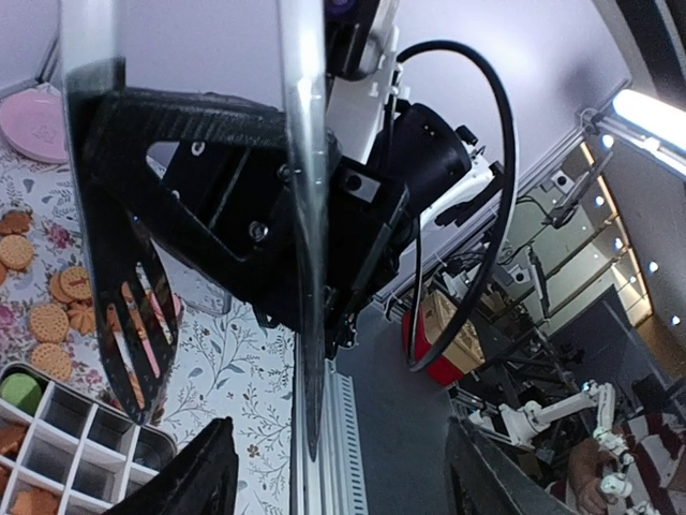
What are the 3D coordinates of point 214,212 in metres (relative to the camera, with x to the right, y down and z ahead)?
(-0.042, -0.013, 0.117)

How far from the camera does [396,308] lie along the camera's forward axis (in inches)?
40.24

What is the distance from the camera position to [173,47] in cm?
58.9

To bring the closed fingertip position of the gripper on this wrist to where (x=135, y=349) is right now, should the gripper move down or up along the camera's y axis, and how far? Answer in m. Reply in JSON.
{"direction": "up", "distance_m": 0.024}

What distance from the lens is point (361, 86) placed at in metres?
0.140

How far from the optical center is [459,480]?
0.081 m

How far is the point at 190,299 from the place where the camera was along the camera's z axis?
0.503m

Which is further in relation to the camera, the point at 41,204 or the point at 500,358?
the point at 500,358

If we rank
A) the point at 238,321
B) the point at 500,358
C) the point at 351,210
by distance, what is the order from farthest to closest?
the point at 500,358 → the point at 238,321 → the point at 351,210

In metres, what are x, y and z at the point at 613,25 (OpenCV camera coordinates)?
(0.637, -0.528, 0.569)

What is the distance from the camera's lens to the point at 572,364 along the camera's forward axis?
317.6 cm

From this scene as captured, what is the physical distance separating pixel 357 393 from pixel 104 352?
608 millimetres

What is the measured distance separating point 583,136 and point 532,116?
16.0 cm

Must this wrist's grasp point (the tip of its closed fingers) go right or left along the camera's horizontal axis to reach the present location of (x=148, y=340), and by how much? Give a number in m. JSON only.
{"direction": "left", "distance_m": 0.058}

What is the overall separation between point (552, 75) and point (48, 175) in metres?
0.997

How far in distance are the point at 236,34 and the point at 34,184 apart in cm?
44.4

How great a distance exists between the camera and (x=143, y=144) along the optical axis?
0.227ft

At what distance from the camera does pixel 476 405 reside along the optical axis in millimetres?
927

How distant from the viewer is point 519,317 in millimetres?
5244

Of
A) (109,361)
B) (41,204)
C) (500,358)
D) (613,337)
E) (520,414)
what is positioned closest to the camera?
(109,361)

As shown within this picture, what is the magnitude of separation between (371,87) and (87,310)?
39.6 cm

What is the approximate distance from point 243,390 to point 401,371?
43.9 centimetres

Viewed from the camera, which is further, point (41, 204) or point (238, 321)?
point (238, 321)

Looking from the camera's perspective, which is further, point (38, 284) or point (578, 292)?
point (578, 292)

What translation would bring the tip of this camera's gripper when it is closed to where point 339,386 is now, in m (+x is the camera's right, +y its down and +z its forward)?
(-0.001, 0.184, 0.520)

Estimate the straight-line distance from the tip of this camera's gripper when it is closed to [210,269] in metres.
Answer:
0.060

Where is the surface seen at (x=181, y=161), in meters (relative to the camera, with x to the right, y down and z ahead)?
(-0.056, -0.032, 0.120)
